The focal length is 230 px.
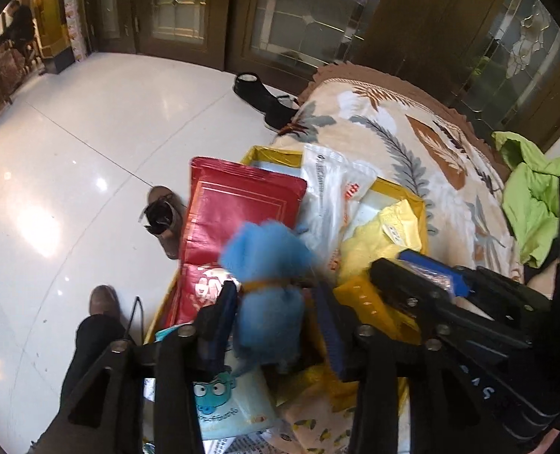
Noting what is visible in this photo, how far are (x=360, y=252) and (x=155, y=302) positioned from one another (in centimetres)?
54.4

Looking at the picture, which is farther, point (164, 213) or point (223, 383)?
point (164, 213)

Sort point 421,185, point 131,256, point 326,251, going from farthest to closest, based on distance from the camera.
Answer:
point 131,256 → point 421,185 → point 326,251

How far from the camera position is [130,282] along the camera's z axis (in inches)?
20.66

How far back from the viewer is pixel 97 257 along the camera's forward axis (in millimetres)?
527

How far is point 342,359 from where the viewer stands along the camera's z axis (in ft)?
0.217

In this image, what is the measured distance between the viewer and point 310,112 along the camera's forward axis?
0.319 meters

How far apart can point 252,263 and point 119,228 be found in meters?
0.660

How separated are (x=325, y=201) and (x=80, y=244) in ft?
2.463

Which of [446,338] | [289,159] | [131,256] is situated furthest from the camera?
[131,256]

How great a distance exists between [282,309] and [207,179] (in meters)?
0.093

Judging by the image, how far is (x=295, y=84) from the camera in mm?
988

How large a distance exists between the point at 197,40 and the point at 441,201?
4.440 feet

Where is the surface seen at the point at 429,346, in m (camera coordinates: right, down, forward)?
(0.054, 0.043, 0.063)

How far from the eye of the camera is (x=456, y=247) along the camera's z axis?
0.248 meters

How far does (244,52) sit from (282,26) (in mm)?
255

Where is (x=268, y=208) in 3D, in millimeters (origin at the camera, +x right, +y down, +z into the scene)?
(-7, -12, 148)

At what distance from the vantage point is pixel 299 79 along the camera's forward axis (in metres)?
0.966

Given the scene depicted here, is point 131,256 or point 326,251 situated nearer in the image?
point 326,251

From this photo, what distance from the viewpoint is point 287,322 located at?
0.108m

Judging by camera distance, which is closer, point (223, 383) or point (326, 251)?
point (223, 383)

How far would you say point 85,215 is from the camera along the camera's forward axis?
0.570m

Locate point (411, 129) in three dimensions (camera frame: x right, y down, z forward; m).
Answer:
(0.232, -0.171, 0.336)
